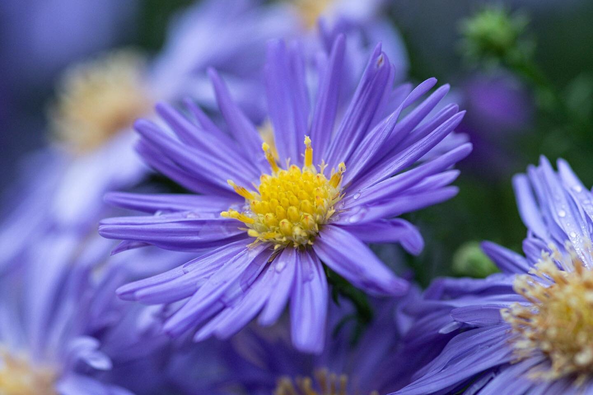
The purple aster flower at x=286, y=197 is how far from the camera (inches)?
3.5 in.
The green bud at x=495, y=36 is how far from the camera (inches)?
4.1 in.
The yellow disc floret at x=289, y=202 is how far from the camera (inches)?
3.4 in.
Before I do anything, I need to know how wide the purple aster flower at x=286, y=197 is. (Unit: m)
0.034 m.
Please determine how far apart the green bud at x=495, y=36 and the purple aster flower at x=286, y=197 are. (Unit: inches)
1.3 in.
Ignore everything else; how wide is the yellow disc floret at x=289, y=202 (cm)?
1.0 cm.
